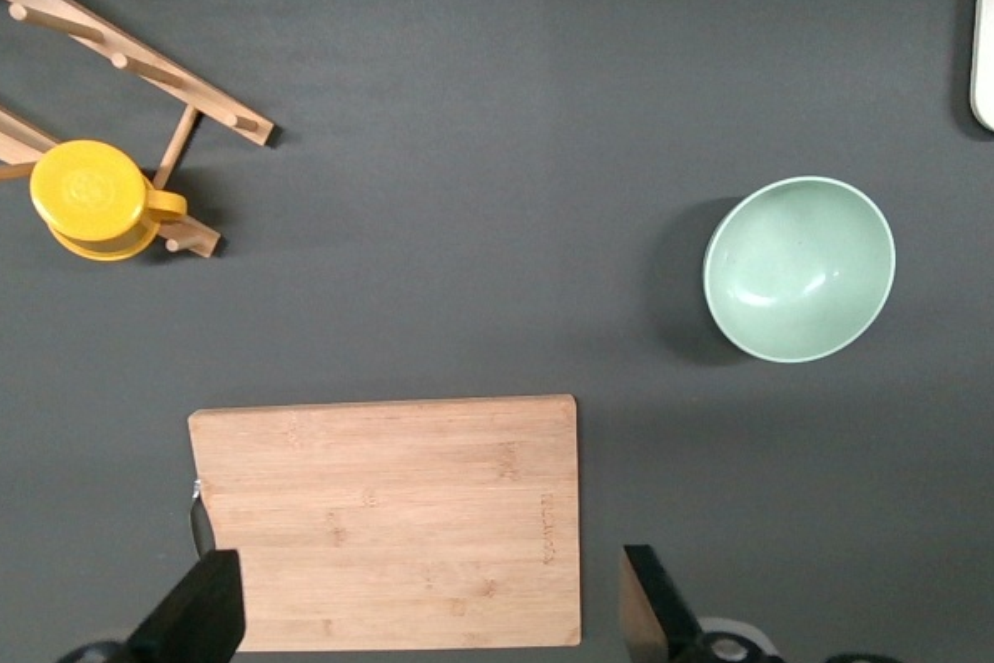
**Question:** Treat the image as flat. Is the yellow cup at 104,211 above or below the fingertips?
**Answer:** The yellow cup at 104,211 appears above the fingertips in the image.

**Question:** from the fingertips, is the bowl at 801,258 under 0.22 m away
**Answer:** nope

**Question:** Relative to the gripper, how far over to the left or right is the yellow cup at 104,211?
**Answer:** It's 23.5 cm to the left.

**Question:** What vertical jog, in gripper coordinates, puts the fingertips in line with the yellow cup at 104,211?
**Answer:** You'd move 12.7 cm up.

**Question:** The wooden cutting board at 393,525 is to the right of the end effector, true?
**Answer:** nope

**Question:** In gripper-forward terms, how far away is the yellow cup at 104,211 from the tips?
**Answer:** 27.3 cm in the pointing direction.

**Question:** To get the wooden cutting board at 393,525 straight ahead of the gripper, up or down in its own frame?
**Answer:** Go down.

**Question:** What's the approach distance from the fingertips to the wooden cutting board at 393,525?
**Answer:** Approximately 39.6 cm.

